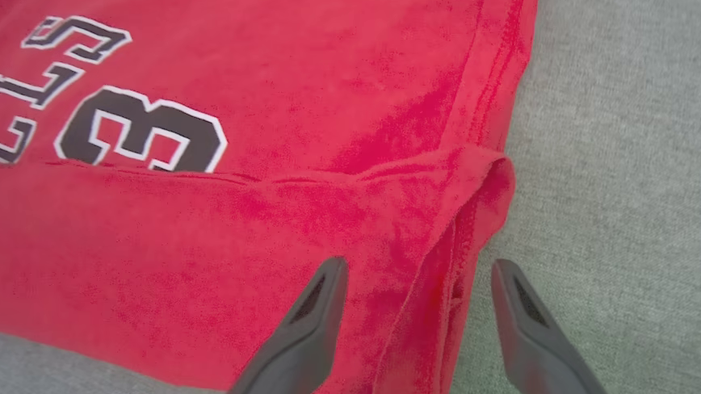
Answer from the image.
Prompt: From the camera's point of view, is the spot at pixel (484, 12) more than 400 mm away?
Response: No.

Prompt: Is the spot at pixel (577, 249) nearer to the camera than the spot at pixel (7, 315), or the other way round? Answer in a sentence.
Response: The spot at pixel (577, 249) is closer to the camera.

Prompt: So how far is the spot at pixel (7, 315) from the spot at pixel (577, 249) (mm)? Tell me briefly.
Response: About 238 mm.

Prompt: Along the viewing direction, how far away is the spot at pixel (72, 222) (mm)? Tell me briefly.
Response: Maybe 183 mm.

